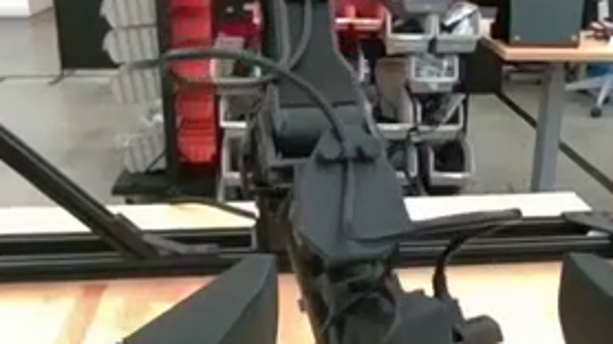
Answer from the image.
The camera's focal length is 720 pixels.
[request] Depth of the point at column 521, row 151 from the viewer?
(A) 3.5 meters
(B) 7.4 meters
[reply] (A) 3.5 meters
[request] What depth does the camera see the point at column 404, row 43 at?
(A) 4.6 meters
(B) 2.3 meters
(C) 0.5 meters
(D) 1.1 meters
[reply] (B) 2.3 meters
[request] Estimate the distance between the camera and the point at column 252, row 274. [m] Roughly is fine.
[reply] 0.1 meters
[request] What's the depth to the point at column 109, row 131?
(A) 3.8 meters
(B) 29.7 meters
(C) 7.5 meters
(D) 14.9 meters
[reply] (A) 3.8 meters
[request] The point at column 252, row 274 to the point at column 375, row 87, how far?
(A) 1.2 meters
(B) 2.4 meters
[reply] (B) 2.4 meters
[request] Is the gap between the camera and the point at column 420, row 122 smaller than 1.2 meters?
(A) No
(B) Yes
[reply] (A) No
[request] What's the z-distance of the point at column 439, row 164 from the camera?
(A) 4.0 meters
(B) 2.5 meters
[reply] (B) 2.5 meters
